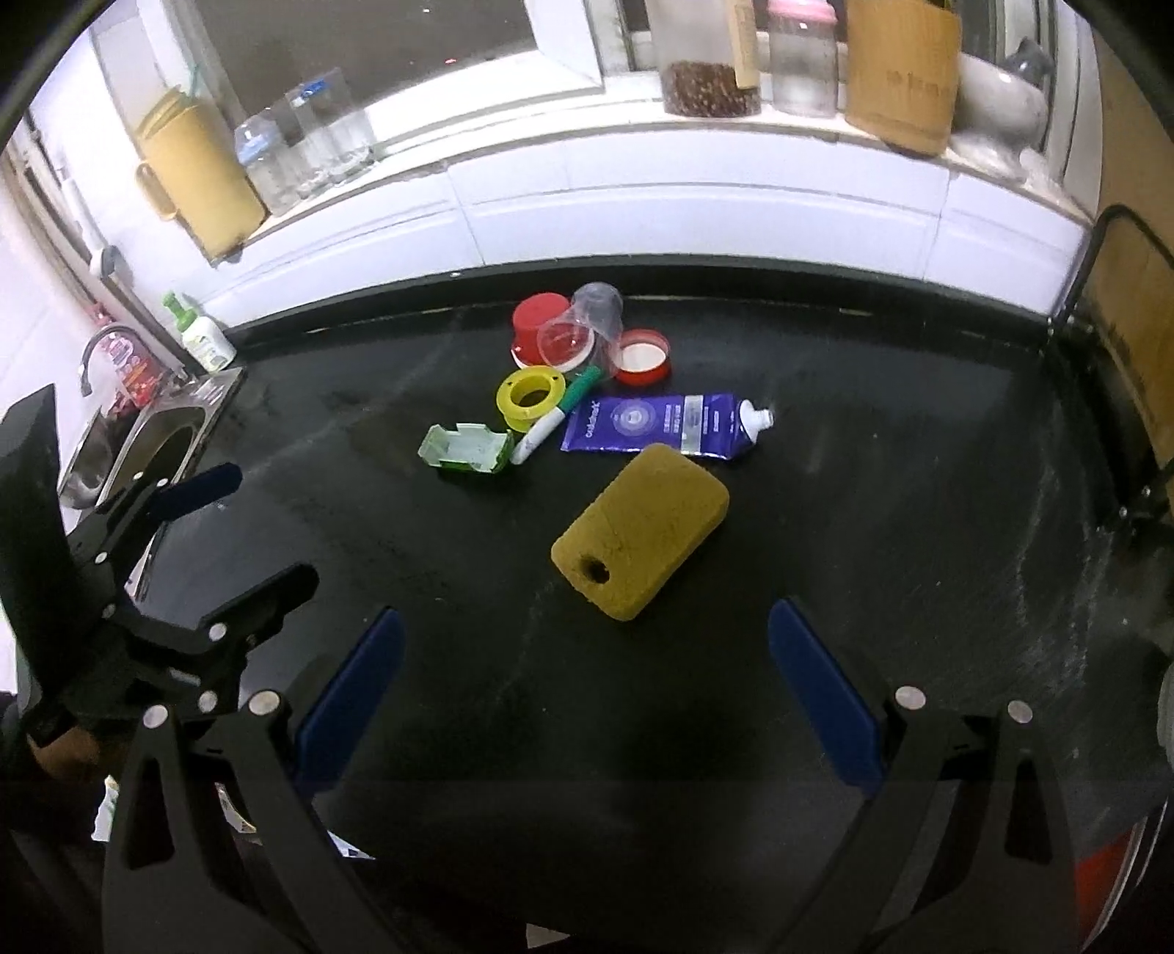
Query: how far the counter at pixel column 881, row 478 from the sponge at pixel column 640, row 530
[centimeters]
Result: It's about 18.3 cm.
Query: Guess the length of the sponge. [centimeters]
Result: About 10.6 cm.
